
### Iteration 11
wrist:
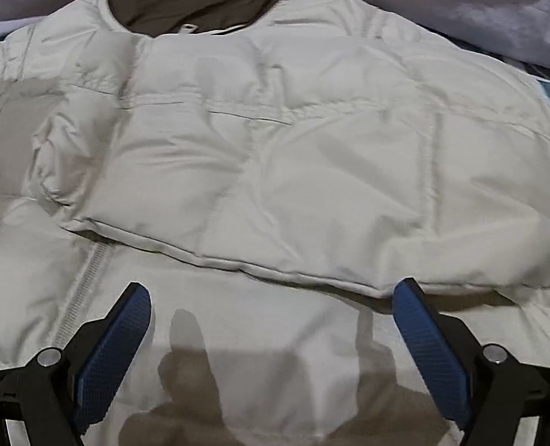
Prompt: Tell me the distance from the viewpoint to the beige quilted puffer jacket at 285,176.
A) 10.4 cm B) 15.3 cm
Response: B)

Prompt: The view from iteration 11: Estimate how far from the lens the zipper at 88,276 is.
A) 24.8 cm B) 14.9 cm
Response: B)


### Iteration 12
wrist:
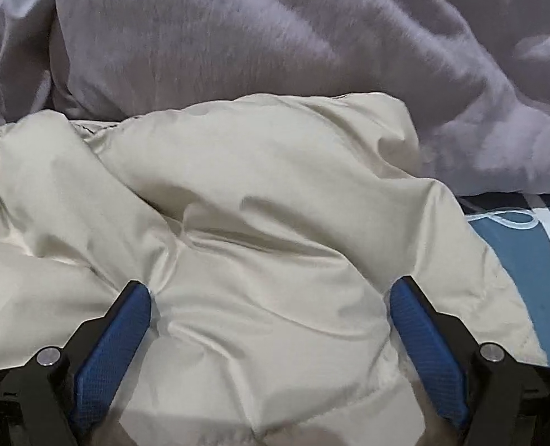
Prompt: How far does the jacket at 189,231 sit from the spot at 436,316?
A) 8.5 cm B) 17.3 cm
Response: A)

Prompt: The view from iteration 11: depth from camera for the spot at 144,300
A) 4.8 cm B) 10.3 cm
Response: B)

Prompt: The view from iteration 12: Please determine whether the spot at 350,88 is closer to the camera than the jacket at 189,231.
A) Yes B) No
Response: B)

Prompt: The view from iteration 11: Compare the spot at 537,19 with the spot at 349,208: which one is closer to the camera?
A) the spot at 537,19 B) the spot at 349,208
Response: B)

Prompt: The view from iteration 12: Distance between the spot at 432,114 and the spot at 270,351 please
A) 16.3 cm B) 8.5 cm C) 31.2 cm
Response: A)

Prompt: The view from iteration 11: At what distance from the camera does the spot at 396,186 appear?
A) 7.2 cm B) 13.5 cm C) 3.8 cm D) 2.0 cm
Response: B)

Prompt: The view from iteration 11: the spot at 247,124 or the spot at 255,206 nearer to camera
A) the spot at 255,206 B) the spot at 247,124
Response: A)

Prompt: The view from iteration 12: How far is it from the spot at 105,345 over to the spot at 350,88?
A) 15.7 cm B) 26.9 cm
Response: A)

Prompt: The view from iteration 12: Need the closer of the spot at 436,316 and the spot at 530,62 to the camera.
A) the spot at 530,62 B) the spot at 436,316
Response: B)

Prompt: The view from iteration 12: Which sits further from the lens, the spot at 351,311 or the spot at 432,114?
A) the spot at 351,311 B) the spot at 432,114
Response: B)

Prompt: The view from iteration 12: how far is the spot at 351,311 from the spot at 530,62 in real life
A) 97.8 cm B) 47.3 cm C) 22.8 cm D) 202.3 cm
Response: C)

